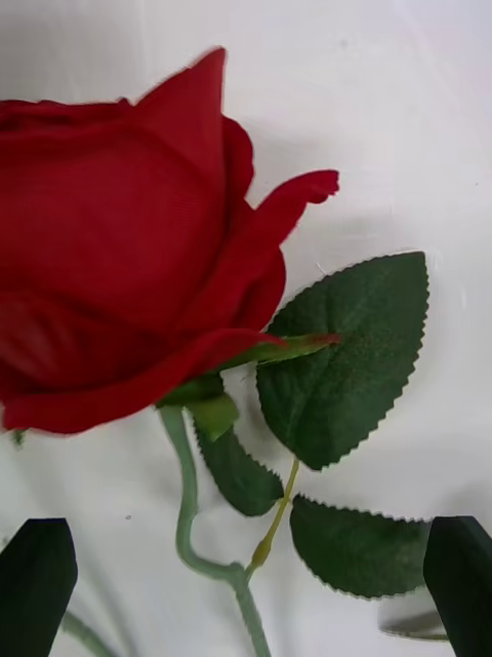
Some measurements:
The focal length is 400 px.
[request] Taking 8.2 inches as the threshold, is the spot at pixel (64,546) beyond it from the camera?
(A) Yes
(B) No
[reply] B
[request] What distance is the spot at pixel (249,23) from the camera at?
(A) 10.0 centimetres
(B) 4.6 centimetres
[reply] A
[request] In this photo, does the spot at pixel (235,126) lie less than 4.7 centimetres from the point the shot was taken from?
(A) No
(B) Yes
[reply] A
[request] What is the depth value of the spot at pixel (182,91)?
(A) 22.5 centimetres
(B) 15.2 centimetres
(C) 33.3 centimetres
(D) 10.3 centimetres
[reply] D
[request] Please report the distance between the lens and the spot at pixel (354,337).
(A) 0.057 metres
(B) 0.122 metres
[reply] B
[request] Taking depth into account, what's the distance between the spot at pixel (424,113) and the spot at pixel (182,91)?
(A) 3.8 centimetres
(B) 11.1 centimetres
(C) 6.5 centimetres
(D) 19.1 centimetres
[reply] C
